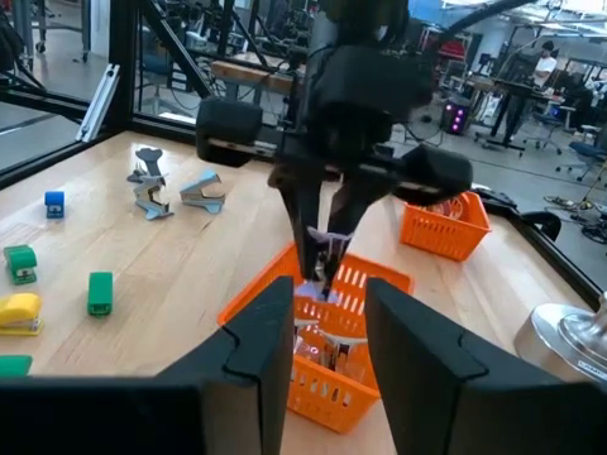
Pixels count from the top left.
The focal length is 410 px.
Quick one: depth of point 191,124, in m? Round it.
Answer: 0.76
Is it the case that point 398,341 lies farther from the camera than point 133,148? Reply YES or NO.
Answer: NO
Point 118,129 is how far from the camera, in m? Round it.
Answer: 0.71
Estimate the camera's range to point 570,231. (in m) Round it.
Answer: 3.54
If I'm looking through this camera, how far away is point 495,281, in m? Round it.
Answer: 0.51
Estimate the distance between the camera and point 280,312. (in m) Round it.
Answer: 0.08
Can you measure point 495,281 to point 118,129, in m? Round it.
Answer: 0.65
